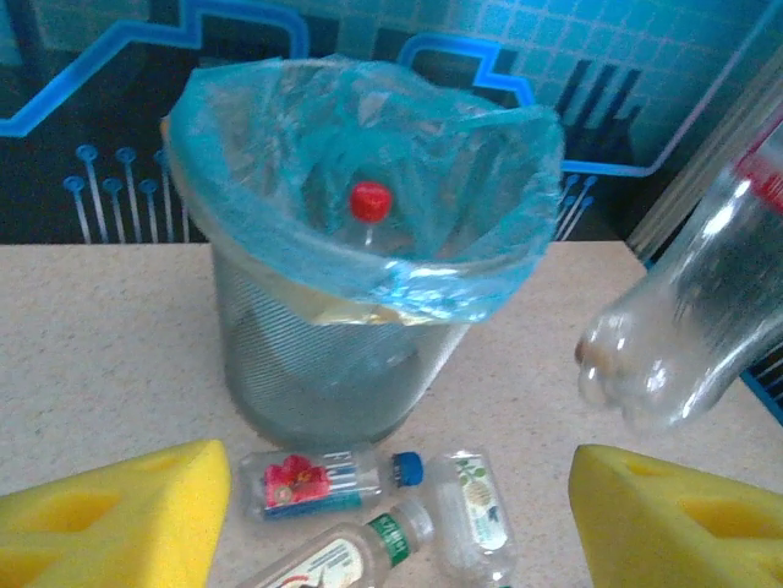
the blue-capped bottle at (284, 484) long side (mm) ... 159
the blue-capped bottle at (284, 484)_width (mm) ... 48
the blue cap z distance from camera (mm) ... 436
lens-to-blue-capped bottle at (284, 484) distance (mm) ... 383
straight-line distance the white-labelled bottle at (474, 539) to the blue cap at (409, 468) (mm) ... 81
